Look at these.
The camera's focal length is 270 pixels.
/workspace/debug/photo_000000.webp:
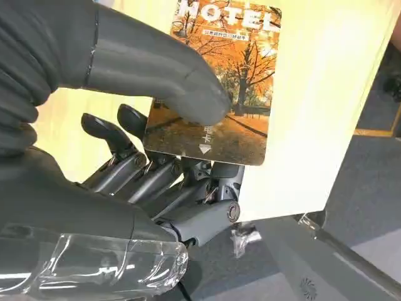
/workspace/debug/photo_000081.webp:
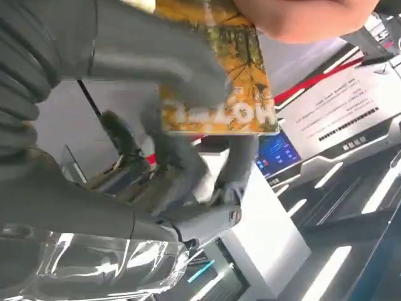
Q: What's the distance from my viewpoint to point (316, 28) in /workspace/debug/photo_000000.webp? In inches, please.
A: 13.9in or so.
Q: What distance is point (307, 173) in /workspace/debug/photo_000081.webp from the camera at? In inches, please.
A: It's 287.9in away.
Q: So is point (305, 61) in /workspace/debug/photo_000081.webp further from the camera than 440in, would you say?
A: No
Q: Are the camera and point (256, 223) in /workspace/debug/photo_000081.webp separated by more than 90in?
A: Yes
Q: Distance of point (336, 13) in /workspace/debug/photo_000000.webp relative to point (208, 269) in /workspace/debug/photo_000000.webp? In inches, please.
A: approx 55.8in
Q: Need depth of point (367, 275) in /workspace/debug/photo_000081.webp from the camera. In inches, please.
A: 92.5in or so.
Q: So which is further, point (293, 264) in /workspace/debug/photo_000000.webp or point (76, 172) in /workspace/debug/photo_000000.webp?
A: I think point (293, 264) in /workspace/debug/photo_000000.webp.
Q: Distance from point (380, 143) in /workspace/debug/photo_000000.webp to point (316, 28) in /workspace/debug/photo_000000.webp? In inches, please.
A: Estimated: 87.1in.
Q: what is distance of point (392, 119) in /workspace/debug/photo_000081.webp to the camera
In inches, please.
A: Close to 230.7in.
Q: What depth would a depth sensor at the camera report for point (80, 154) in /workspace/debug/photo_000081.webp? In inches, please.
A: Close to 114.1in.
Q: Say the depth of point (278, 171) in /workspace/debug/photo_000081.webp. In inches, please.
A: I'd say 309.2in.
